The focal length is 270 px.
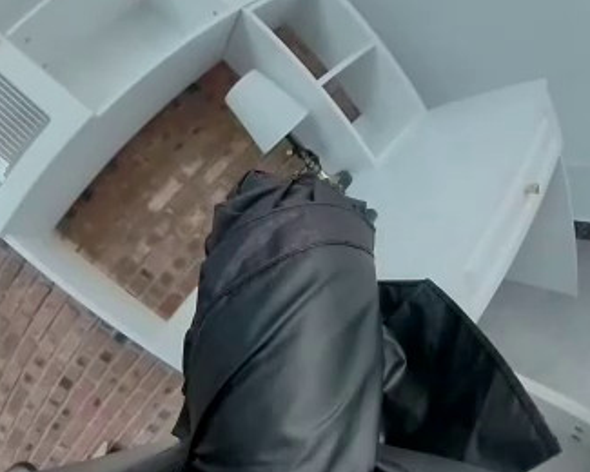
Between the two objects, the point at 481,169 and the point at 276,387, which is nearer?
the point at 276,387

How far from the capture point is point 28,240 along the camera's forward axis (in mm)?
448

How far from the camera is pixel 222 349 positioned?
3.46 inches

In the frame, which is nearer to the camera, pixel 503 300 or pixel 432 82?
pixel 432 82

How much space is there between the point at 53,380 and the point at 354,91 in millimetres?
1405

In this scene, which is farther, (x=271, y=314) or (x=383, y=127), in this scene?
(x=383, y=127)

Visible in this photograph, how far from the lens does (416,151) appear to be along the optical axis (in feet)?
2.178

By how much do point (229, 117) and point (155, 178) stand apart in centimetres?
30.8

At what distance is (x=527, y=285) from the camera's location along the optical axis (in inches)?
37.01

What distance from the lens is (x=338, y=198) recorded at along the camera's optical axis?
12.7cm

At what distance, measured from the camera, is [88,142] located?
511 millimetres

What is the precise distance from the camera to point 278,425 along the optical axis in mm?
72

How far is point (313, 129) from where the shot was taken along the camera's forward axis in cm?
78.4

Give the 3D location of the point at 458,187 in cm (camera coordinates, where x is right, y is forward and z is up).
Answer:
(27.8, 45.4, 9.3)

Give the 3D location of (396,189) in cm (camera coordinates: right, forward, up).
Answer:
(21.1, 58.0, 10.2)

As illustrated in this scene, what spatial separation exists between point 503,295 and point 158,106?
1.377 metres

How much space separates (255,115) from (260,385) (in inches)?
27.95

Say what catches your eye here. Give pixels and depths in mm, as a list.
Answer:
- umbrella [282,380]: 79 mm
